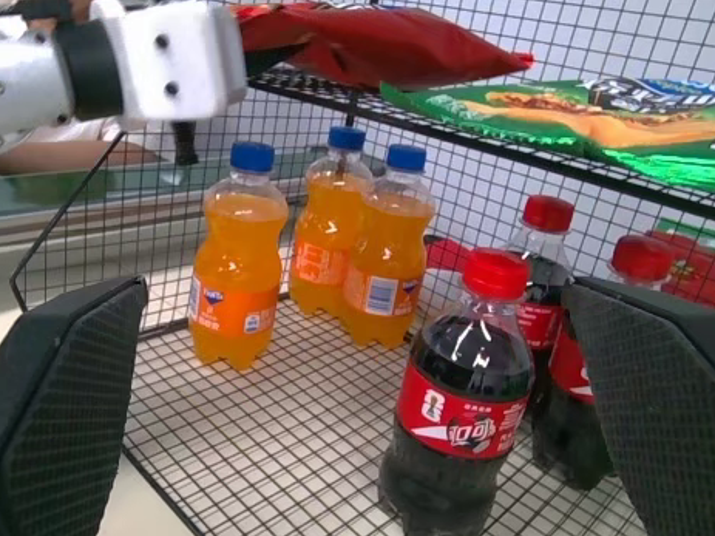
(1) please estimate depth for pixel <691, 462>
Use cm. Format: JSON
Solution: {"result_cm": 7.5}
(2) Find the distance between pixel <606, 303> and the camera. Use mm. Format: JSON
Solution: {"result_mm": 94}
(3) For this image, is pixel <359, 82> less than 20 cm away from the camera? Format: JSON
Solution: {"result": false}
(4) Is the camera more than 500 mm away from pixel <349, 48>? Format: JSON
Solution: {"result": false}
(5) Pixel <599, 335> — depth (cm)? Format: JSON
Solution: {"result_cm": 9.7}
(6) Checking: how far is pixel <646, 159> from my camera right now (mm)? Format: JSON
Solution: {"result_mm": 249}
